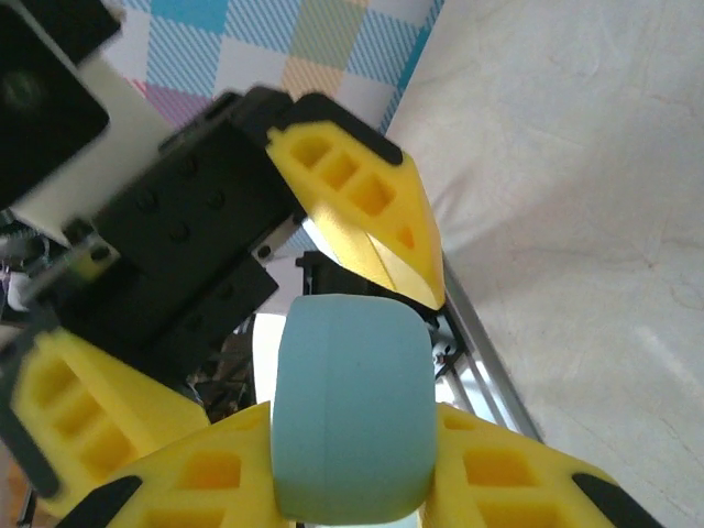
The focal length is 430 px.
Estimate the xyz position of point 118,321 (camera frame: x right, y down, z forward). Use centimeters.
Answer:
(-7.2, 1.8, 13.5)

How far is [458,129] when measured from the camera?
48.9 centimetres

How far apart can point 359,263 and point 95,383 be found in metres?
0.075

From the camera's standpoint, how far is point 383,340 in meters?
0.073

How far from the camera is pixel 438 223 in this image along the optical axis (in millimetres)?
504

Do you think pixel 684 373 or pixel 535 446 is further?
pixel 684 373

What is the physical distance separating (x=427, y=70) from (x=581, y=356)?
16.17 inches

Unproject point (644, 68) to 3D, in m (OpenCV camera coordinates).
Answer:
(0.206, -0.136, 0.297)

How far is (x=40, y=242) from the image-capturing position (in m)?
0.141

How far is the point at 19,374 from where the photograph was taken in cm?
10.8

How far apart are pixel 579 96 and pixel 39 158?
0.371 meters

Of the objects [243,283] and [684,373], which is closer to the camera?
[243,283]

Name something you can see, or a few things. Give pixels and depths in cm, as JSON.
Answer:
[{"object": "teal charging case", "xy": [352, 422], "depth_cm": 6.7}]

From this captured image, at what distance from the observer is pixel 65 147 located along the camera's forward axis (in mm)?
104

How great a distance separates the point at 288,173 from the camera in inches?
4.61

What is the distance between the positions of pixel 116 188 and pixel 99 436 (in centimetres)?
7.6

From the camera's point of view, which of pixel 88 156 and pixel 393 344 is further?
pixel 88 156

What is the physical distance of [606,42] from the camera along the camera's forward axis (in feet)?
1.070
